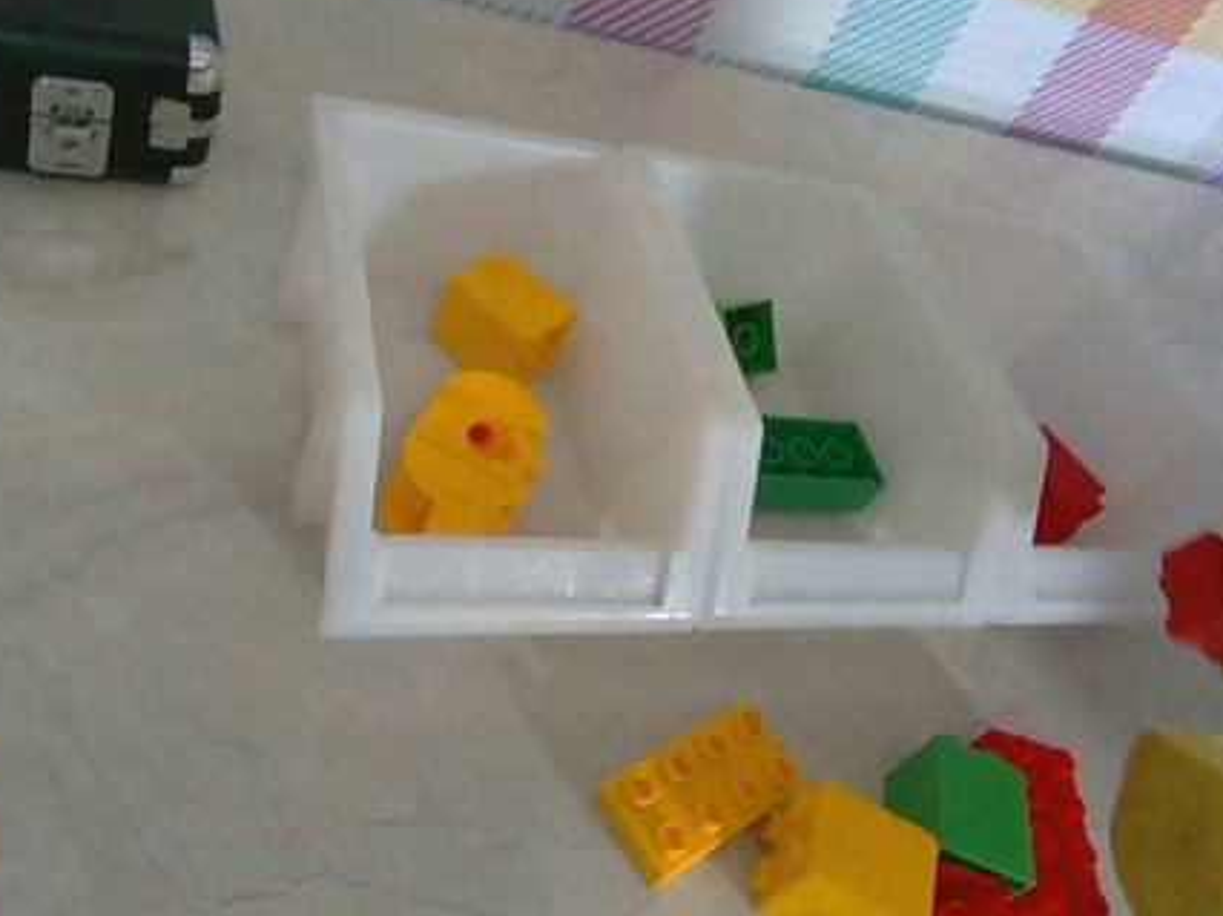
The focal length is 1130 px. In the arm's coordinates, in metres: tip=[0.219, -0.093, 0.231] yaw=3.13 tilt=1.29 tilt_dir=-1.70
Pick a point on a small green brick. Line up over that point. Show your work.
Small green brick: at (960, 791)
Where the gripper would land: below the image
Offset right in the image ≈ 0.209 m
Offset up in the image ≈ 0.117 m
Image right, in the arm's axes = (cos(yaw), sin(yaw)) = (cos(3.13), sin(3.13)) = (-1.000, 0.012)
Image up, in the arm's axes = (-sin(yaw), cos(yaw)) = (-0.012, -1.000)
Move = offset right · image right + offset up · image up = 0.209 · (-1.000, 0.012) + 0.117 · (-0.012, -1.000) = (-0.210, -0.114) m
New position = tip + move = (0.219, -0.093) + (-0.210, -0.114) = (0.009, -0.207) m
Distance to move = √((-0.210)² + (-0.114)²) = 0.239 m
Lined up before moving (within 0.02 m)? 0.239 ≥ 0.02, so no
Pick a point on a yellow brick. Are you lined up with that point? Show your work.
Yellow brick: at (684, 799)
Where the gripper would land: below the image
Offset right in the image ≈ 0.125 m
Offset up in the image ≈ 0.111 m
Image right, in the arm's axes = (cos(yaw), sin(yaw)) = (cos(3.13), sin(3.13)) = (-1.000, 0.012)
Image up, in the arm's axes = (-sin(yaw), cos(yaw)) = (-0.012, -1.000)
Move = offset right · image right + offset up · image up = 0.125 · (-1.000, 0.012) + 0.111 · (-0.012, -1.000) = (-0.126, -0.110) m
New position = tip + move = (0.219, -0.093) + (-0.126, -0.110) = (0.093, -0.203) m
Distance to move = √((-0.126)² + (-0.110)²) = 0.167 m
Lined up (within 0.02 m)? 0.167 ≥ 0.02, so no
